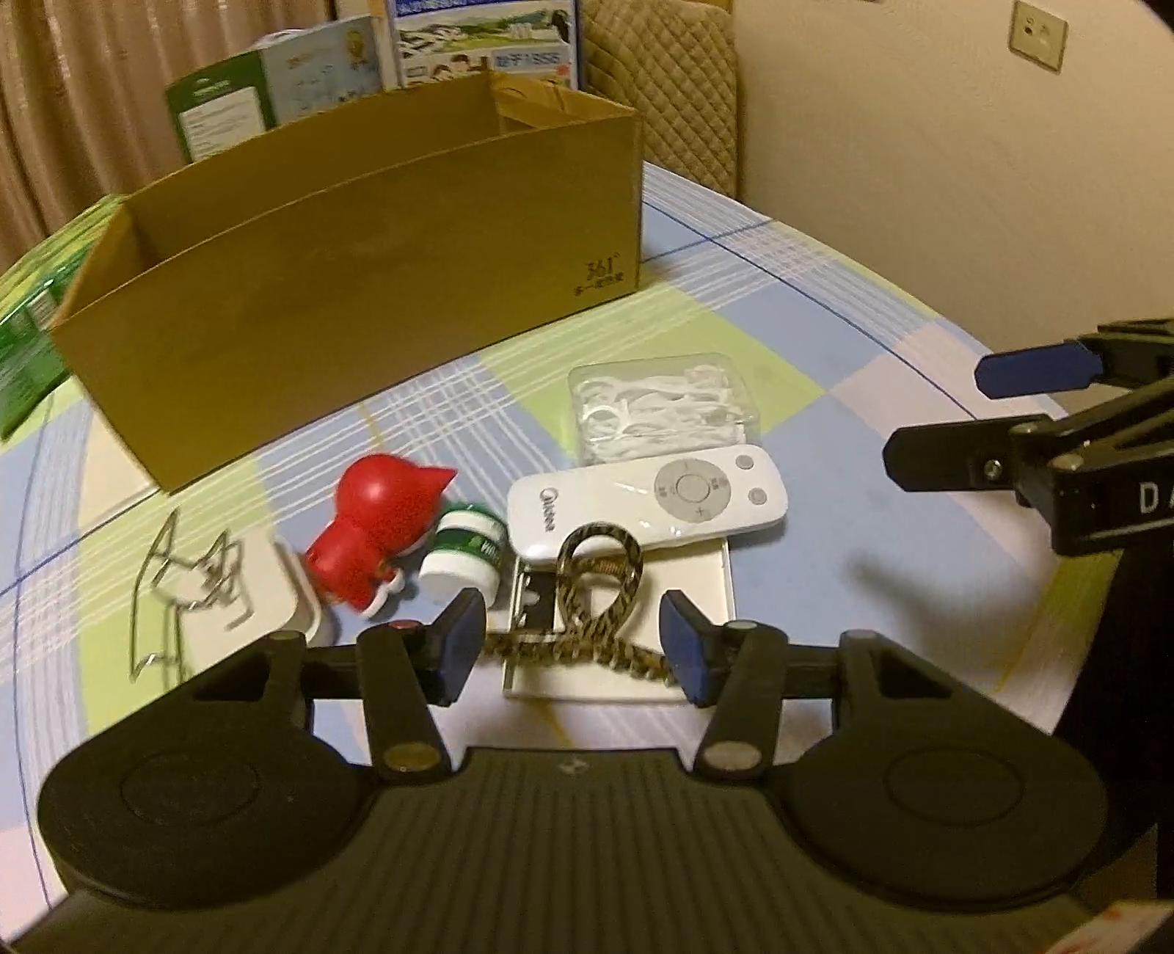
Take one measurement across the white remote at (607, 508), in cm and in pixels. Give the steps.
Actual size ~ 11.6 cm
Opposite edges: (507, 523), (783, 484)
Size in pixels = sqrt((783 - 507)**2 + (523 - 484)**2) = 279 px
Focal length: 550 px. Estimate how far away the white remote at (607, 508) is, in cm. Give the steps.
Depth = focal length * actual size / size in pixels = 550 * 11.6 / 279 = 22.9 cm
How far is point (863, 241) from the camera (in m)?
0.798
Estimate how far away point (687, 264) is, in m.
0.383
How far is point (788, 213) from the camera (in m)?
0.900
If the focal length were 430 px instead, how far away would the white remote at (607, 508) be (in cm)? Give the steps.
Depth = focal length * actual size / size in pixels = 430 * 11.6 / 279 = 17.9 cm
